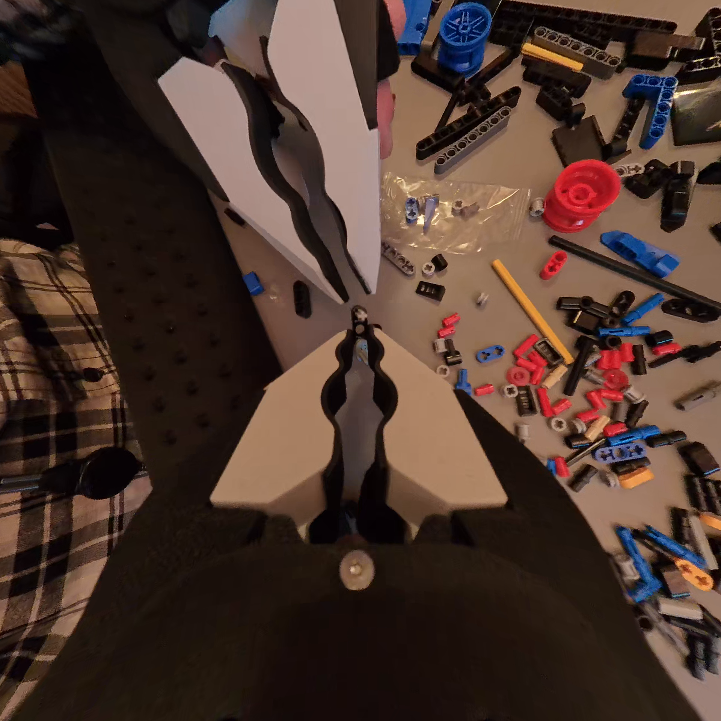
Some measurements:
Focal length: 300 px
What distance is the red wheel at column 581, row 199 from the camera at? About 17.0 cm
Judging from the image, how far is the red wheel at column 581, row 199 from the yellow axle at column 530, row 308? About 6.7 cm
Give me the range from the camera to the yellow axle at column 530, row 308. About 17.1 cm
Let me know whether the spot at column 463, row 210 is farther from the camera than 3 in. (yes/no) Yes
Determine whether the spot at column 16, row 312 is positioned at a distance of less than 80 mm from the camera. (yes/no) No
